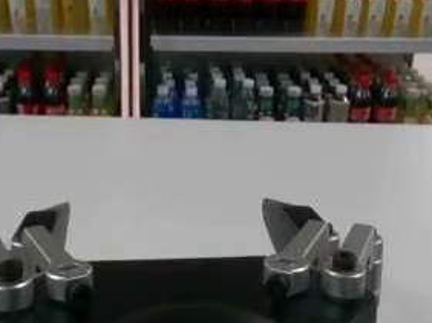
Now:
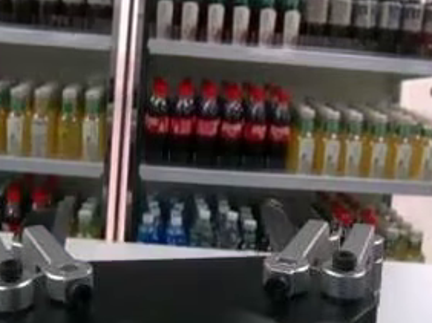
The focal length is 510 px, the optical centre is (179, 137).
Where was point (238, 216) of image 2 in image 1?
[254, 83]
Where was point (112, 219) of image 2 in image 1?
[126, 93]
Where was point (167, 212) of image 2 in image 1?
[182, 82]
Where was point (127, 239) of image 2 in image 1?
[143, 113]
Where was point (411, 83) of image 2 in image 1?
out of view
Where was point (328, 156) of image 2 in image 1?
[349, 16]
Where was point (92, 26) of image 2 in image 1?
out of view
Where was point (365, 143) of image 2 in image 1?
out of view
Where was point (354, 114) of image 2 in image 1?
out of view
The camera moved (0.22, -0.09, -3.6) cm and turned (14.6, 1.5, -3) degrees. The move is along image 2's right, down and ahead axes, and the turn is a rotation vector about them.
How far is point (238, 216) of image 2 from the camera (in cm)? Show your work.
Same point in image 1: (254, 83)
Lens distortion: small
Corrected for the turn = (254, 83) rotated by (-14.6, -1.5, 3) degrees = (240, 217)
Disparity in x = 240 - 238 = 2 px, too small to triangulate
Depth ≈ 152.5 cm
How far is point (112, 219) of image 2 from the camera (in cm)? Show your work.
Same point in image 1: (126, 93)
Lens distortion: small
Corrected for the turn = (126, 93) rotated by (-14.6, -1.5, 3) degrees = (111, 221)
Disparity in y = 221 - 219 = 2 px, too small to triangulate
Depth ≈ 138.0 cm
